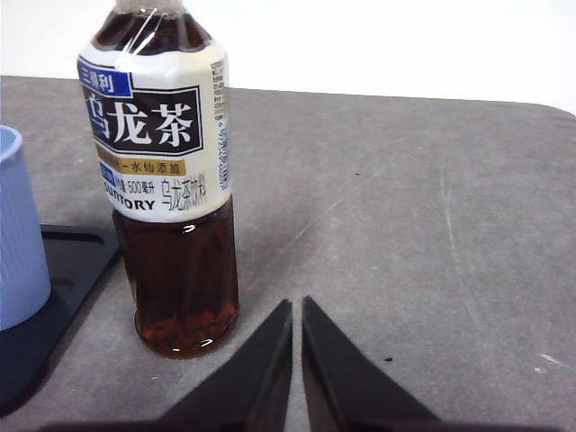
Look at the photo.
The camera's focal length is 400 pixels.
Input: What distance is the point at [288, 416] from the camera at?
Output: 217 mm
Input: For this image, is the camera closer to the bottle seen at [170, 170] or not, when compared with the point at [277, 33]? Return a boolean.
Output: true
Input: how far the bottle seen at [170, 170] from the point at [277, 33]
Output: 526 mm
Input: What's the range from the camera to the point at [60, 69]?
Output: 660 mm
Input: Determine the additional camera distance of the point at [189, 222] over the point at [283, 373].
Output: 96 mm
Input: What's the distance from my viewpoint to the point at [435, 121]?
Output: 600 mm
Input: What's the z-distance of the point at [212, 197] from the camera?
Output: 195 mm
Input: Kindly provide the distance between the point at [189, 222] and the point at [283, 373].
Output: 113 mm
